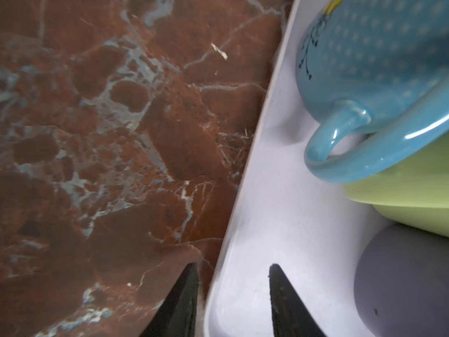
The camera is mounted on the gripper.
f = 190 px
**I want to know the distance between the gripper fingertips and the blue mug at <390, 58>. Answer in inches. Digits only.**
4.5

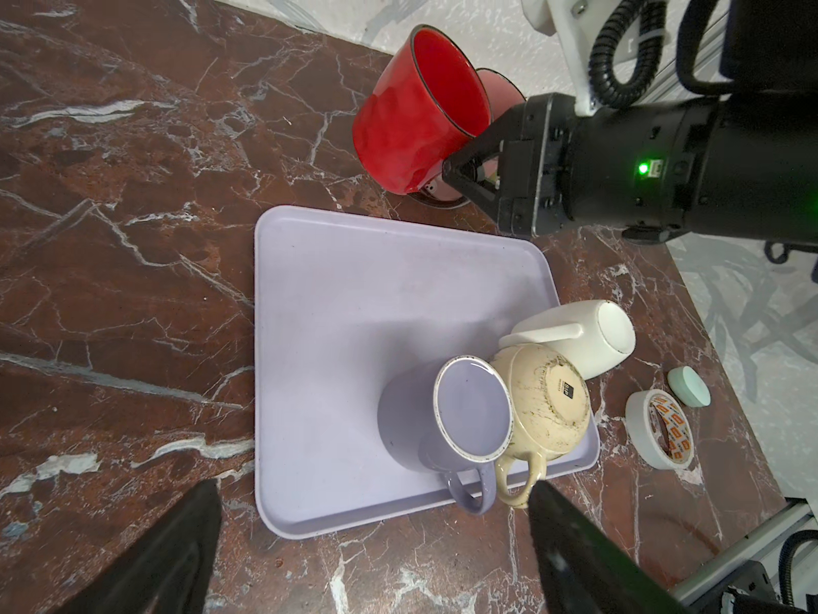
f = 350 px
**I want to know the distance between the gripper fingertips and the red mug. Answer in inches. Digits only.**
9.2

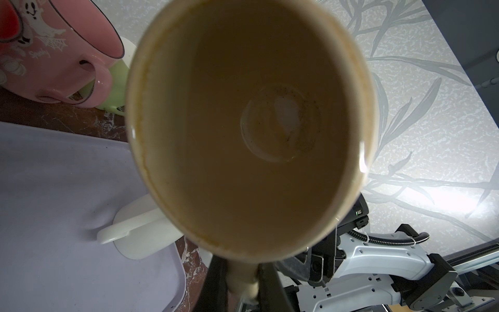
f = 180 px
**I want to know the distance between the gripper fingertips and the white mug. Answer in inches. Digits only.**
8.0

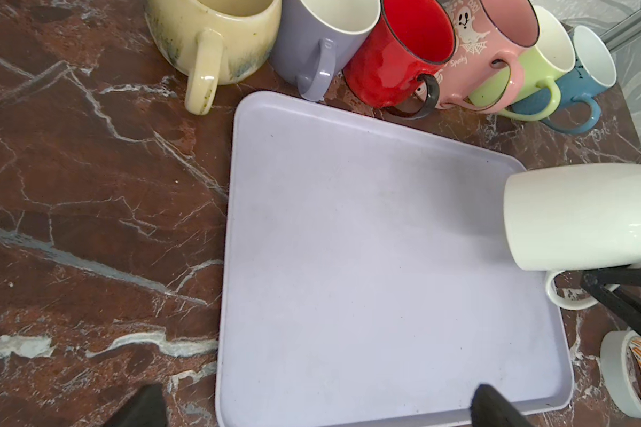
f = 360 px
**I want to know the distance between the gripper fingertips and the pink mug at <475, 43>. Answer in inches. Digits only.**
14.1

